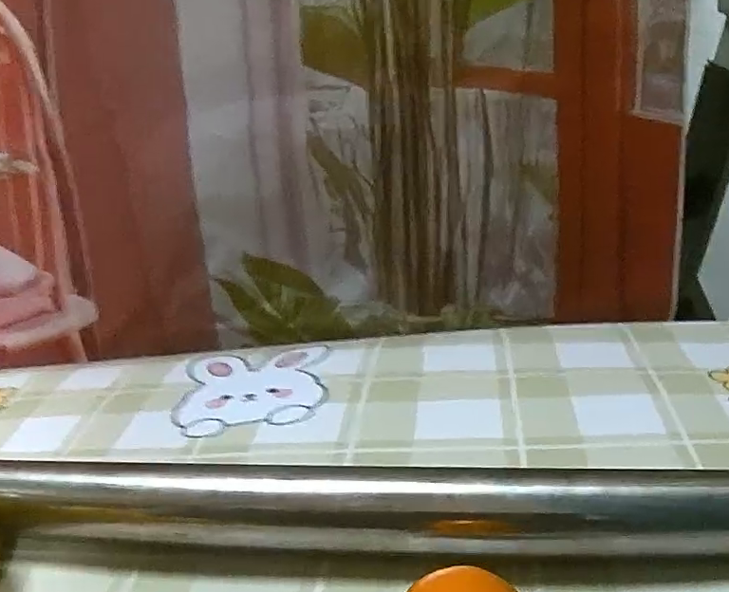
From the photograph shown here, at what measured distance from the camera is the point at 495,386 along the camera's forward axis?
312 millimetres

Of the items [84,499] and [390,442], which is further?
[390,442]

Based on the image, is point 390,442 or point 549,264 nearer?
point 390,442

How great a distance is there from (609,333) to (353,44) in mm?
297

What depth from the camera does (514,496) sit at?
193mm

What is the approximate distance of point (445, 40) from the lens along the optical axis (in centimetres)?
50.9

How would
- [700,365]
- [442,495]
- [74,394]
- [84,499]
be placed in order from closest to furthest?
[442,495]
[84,499]
[700,365]
[74,394]

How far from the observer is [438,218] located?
55.7cm

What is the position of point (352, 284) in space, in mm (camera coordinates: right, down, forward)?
(-10, -10, 583)

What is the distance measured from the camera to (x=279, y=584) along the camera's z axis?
0.201 metres

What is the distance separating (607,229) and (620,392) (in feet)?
0.920

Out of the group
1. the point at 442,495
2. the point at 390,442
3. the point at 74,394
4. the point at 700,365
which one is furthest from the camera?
the point at 74,394

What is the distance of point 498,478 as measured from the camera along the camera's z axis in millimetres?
198

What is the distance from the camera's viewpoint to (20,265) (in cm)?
58.8

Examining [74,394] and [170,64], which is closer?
[74,394]

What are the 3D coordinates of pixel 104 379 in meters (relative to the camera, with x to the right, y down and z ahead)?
(-0.142, 0.039, 0.367)

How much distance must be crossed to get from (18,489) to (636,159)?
0.485m

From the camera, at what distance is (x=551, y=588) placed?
0.187 metres

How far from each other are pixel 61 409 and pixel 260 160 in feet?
0.907

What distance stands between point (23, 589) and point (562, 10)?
0.500 meters

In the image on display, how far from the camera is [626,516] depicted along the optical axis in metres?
0.185

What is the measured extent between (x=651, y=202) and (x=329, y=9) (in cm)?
29.2

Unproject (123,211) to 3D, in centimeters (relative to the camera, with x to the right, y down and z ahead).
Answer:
(-20.1, -7.7, 57.1)
